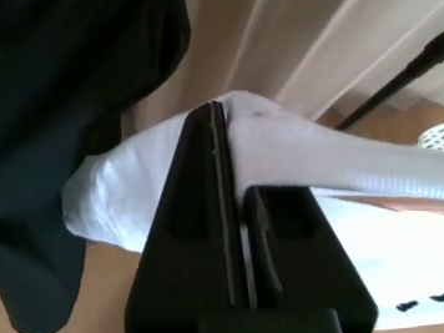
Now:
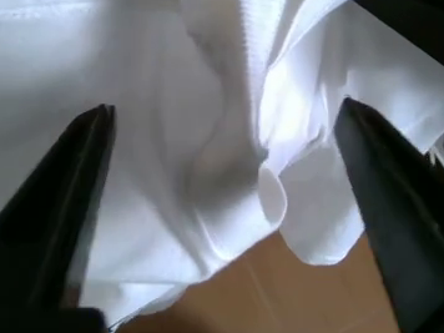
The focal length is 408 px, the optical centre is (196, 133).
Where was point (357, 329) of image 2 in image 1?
out of view
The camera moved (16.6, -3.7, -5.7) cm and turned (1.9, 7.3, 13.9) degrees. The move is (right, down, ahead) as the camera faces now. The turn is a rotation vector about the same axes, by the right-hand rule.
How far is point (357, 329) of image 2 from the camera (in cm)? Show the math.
Same point in image 1: out of view, so can't triangulate
Depth ≈ 125.2 cm
